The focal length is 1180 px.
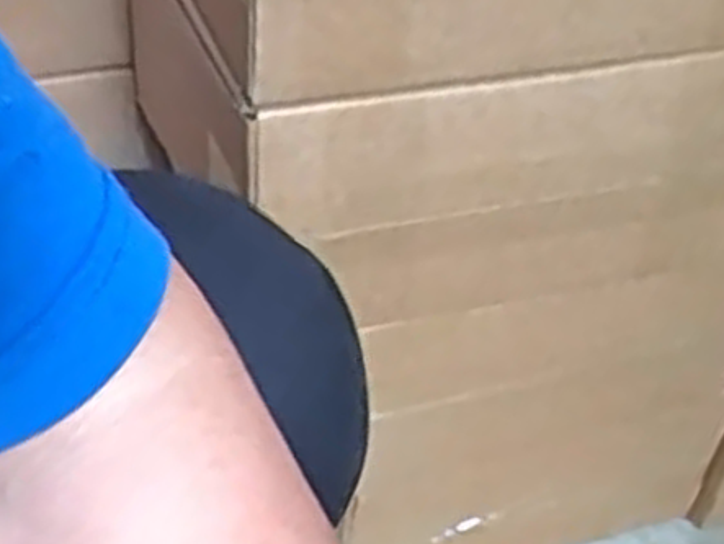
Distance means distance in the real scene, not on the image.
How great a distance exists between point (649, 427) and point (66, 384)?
0.544 meters

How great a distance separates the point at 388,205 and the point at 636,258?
144mm

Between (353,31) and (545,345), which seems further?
(545,345)

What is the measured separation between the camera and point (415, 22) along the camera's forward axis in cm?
45.4

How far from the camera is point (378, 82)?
0.467 m

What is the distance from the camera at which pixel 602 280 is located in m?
0.585

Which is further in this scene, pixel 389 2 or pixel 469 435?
pixel 469 435

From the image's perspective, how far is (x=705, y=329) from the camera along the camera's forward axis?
0.655 metres

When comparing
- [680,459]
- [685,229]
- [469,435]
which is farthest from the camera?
[680,459]

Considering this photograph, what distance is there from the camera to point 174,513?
20.8cm

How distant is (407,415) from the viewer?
0.605 meters

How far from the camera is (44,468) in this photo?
0.698ft

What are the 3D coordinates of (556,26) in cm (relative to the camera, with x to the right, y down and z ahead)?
(7.7, -9.8, 47.6)

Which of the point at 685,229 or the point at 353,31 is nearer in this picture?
the point at 353,31

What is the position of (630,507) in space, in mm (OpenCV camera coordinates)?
(163, 143, 757)

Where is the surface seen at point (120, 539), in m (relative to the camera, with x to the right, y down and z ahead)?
(-0.042, 0.047, 0.206)

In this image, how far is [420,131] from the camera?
486 millimetres

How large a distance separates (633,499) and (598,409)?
0.106 metres

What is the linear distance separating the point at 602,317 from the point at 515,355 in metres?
0.048

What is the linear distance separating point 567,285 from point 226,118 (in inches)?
7.67

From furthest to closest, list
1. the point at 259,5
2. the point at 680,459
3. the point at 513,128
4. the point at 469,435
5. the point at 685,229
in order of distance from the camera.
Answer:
the point at 680,459
the point at 469,435
the point at 685,229
the point at 513,128
the point at 259,5

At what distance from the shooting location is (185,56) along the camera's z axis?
528 mm

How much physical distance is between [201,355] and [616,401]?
1.578 feet
